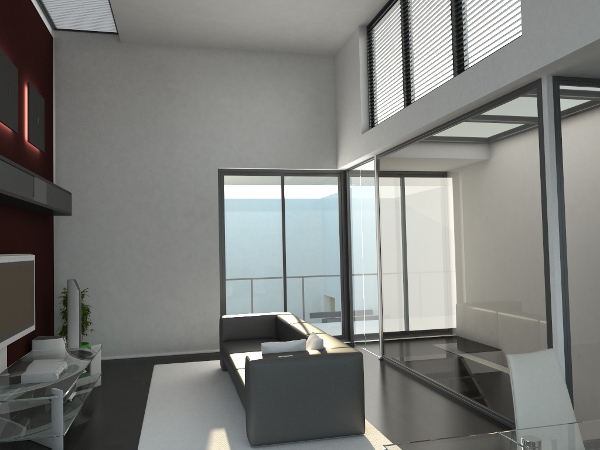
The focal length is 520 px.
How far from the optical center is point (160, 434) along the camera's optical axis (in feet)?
13.8

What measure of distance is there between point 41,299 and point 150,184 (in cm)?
209

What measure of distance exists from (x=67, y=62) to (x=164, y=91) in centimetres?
135

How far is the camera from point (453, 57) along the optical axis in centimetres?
491

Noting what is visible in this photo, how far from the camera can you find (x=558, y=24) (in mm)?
3414

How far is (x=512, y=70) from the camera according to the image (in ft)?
12.7

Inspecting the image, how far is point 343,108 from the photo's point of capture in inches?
306

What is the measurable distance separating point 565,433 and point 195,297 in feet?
19.8

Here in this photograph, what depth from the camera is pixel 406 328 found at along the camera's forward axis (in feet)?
20.0

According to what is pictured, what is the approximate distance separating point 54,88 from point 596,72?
21.7 feet

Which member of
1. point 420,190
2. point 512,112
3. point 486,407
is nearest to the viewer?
point 512,112

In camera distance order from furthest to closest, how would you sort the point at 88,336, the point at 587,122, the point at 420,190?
1. the point at 88,336
2. the point at 420,190
3. the point at 587,122

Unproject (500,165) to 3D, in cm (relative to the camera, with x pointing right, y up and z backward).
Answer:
(166, 49, -430)

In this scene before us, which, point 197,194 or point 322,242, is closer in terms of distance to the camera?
point 197,194

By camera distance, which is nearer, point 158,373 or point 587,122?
point 587,122

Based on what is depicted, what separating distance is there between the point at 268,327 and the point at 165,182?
2.68 m

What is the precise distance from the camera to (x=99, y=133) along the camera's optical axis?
24.1ft

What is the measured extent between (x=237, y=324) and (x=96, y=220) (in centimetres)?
262

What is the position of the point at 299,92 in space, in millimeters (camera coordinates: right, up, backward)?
(-5, 2047, -8049)

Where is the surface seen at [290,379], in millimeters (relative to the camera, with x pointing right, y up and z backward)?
(-69, -1175, -3941)

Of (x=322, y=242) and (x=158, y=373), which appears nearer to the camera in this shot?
(x=158, y=373)

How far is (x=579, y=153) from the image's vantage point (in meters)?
3.79

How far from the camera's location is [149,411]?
4.84 metres
